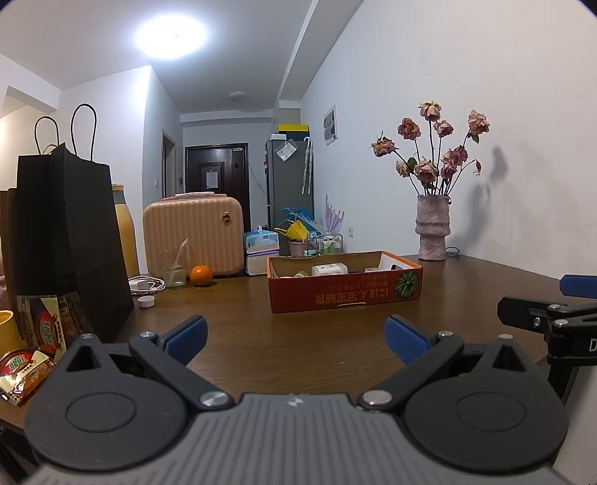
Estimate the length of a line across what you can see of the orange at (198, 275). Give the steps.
Real size ≈ 6.6 cm
Endpoints: (189, 276), (213, 275)
Size in pixels = √((213 − 189)² + (276 − 275)²) = 24 px
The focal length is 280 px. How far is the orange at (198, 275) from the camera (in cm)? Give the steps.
Distance = focal length × real size ÷ size in pixels = 280 × 6.6 ÷ 24 = 77.0 cm
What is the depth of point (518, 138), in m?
0.678
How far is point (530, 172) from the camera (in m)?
0.657
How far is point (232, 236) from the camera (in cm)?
80.7
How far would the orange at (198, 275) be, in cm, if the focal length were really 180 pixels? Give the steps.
Distance = focal length × real size ÷ size in pixels = 180 × 6.6 ÷ 24 = 49.5 cm
